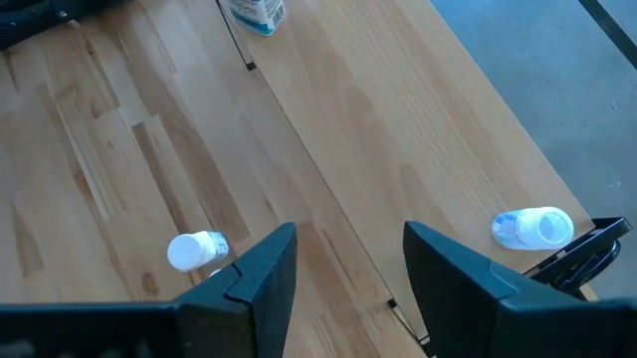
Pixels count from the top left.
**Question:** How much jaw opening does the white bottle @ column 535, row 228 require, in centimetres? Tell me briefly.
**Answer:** Around 3.4 centimetres, I'd say.

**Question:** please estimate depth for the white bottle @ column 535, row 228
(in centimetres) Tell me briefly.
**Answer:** 24.1 centimetres.

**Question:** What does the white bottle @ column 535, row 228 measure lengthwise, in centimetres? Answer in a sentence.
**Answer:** That's around 6.5 centimetres.

